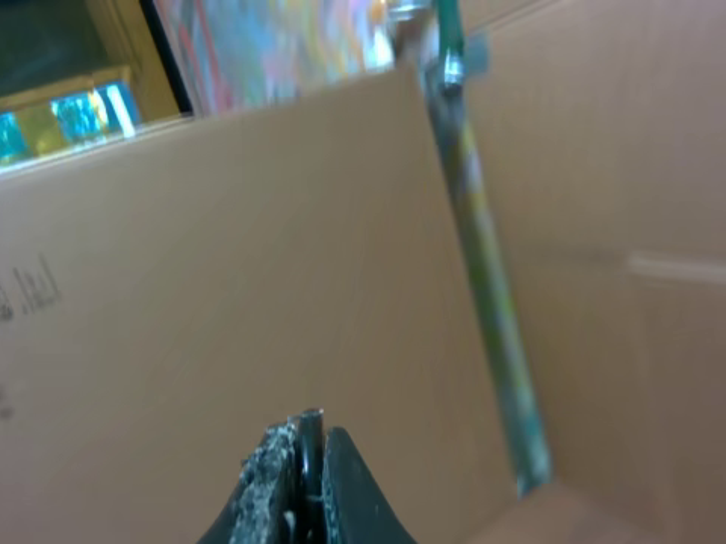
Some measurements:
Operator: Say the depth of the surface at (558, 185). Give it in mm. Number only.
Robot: 630
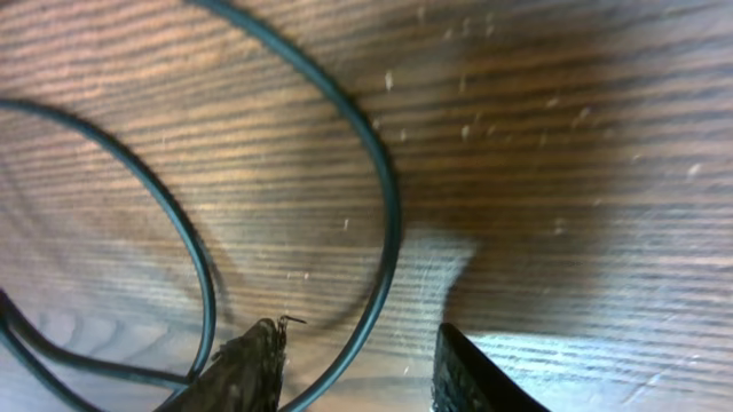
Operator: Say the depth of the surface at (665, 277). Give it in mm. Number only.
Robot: 78
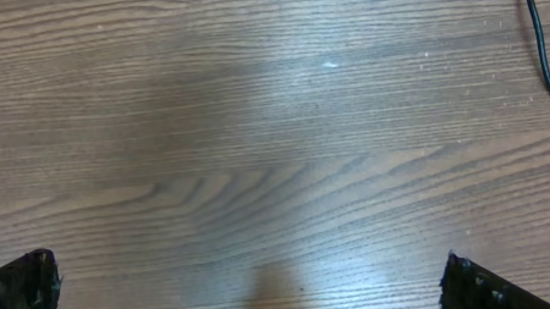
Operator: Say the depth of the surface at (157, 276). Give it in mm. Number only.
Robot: 366
